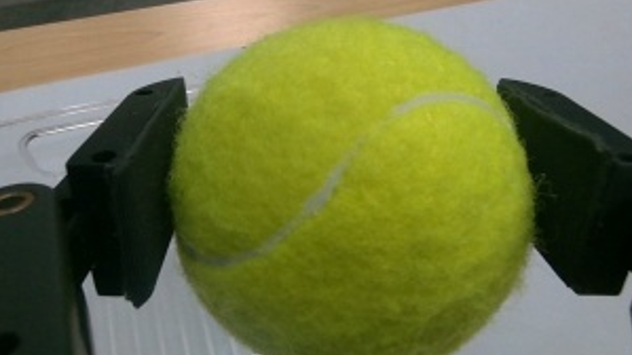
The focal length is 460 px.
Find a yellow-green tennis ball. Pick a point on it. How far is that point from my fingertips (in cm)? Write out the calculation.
Where the fingertips would meet: pixel (330, 130), depth ≈ 10.8 cm
Yellow-green tennis ball: pixel (351, 180), depth ≈ 6.9 cm
Ahead = object depth − fingertip depth = 6.9 − 10.8 = -3.9 cm
Right of the fingertips ≈ 0.2 cm
Down from the fingertips ≈ 0.9 cm
Distance = √(ahead² + right² + down²) = √((-3.9)² + 0.2² + 0.9²) = 4.0 cm
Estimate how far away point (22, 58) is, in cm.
36.1
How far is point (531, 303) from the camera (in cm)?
23.6
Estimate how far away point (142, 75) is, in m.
0.32
